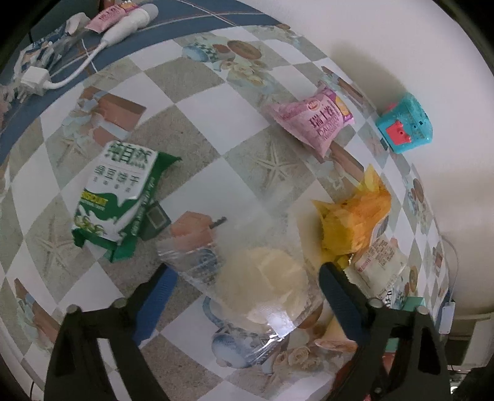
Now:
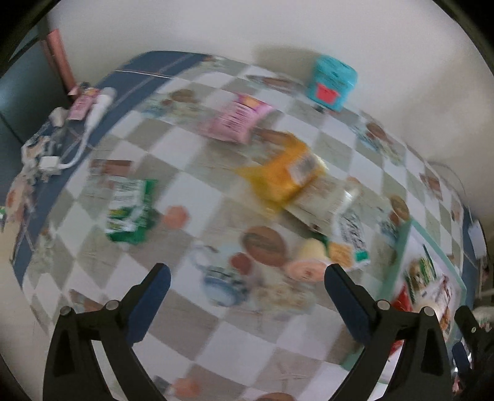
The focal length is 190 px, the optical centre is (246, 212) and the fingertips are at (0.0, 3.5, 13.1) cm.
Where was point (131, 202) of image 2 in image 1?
[124, 189]
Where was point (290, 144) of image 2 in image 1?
[382, 193]
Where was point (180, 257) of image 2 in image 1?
[186, 300]
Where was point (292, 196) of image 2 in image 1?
[355, 255]
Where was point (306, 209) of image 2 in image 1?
[363, 277]
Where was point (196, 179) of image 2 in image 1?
[240, 180]
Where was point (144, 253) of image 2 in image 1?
[126, 275]
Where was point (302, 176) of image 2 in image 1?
[376, 237]
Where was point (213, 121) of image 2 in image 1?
[294, 107]
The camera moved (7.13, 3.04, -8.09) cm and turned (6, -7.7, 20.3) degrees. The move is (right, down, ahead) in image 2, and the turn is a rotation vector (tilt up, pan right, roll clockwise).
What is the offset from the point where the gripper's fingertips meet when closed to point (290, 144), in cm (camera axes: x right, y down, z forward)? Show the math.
In image 1: (382, 193)
Lens distortion: too large to triangulate
Depth ≈ 20.1 cm
Right of the camera ≈ 4.9 cm
Down from the camera ≈ -7.6 cm
From the fingertips = (right, down, depth) − fingertips = (4.9, -7.6, 20.1) − (0.0, 3.5, 13.1) = (4.9, -11.1, 7.0) cm
Between the fingers? no
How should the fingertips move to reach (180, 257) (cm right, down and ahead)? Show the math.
In image 1: (186, 300)
Lens distortion: large, but it mostly cancels out here
Without the rotation = (186, 300) rotated by (-6, 7.7, -20.3) degrees = (248, 335)
Disparity in y = 335 − 257 = 78 px
Pixels from centre = 335 − 212 = 123 px
Depth = (focal length × move down − pixels from centre × move ahead) / disparity = (190 × 3.04 − 123 × (-8.09)) / 78 = (577.6 − (-995.07)) / 78 = 1572.67 / 78 = 20.2 cm
Right of the camera ≈ -7.4 cm
Down from the camera ≈ 5.1 cm
From the fingertips = (right, down, depth) − fingertips = (-7.4, 5.1, 20.2) − (0.0, 3.5, 13.1) = (-7.4, 1.6, 7.1) cm
Between the fingers? no
